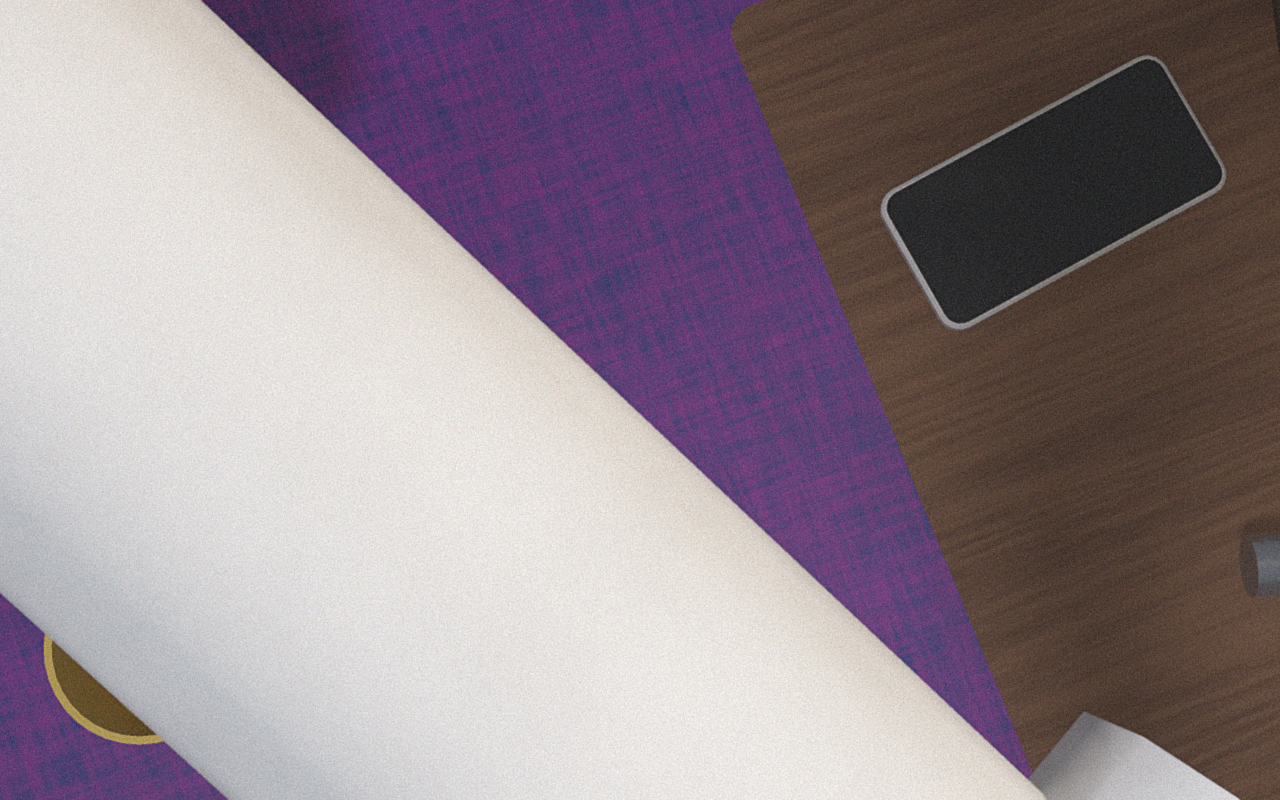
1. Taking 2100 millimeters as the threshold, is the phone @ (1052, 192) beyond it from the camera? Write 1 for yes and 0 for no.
0
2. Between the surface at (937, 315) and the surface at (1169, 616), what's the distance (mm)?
162
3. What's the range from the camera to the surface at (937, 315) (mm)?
972
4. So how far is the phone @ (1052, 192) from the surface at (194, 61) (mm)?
720
